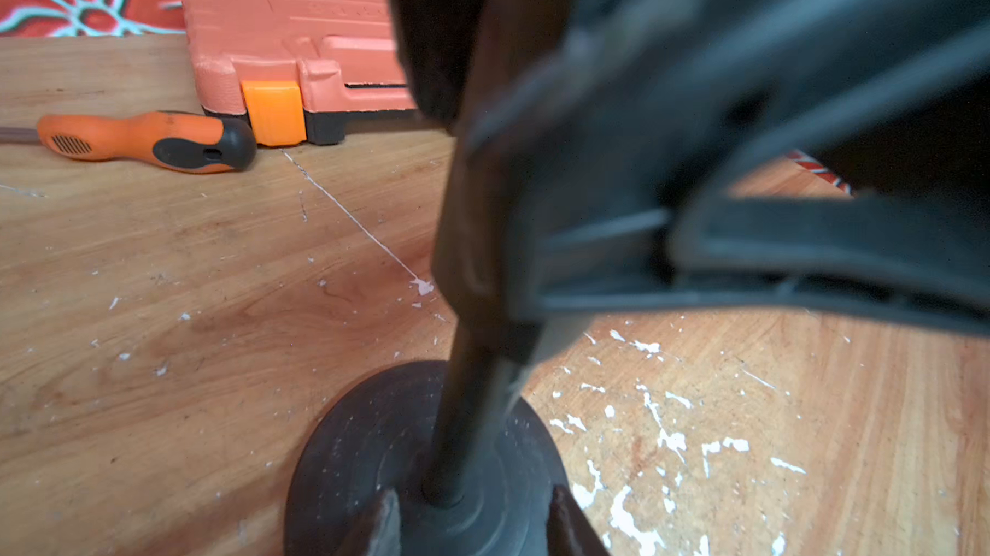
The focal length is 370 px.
<question>which one closer to gripper, the orange screwdriver @ (193, 143) or the orange tool case @ (292, 43)?</question>
<answer>The orange screwdriver.</answer>
